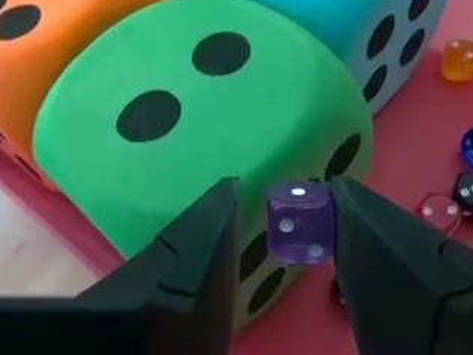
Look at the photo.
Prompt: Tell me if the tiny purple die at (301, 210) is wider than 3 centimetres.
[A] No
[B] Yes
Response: A

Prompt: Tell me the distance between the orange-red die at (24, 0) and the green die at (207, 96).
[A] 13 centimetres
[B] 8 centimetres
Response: B

